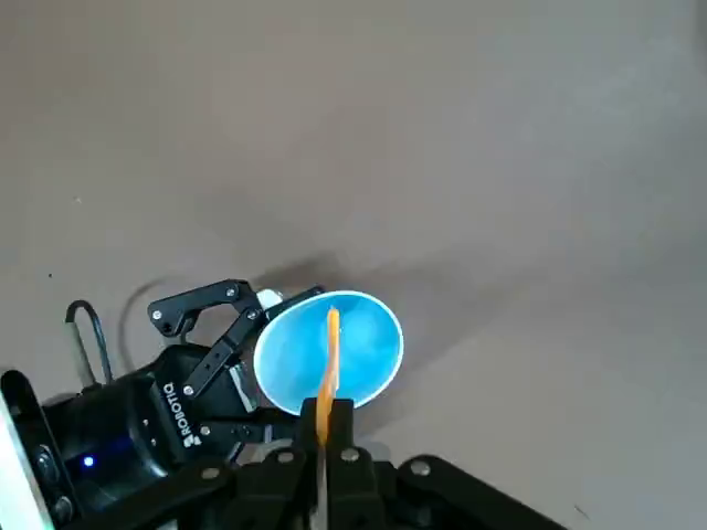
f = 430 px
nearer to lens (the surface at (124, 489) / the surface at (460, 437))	The surface at (124, 489).
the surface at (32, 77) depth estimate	0.366 metres.
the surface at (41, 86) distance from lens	0.364 metres.
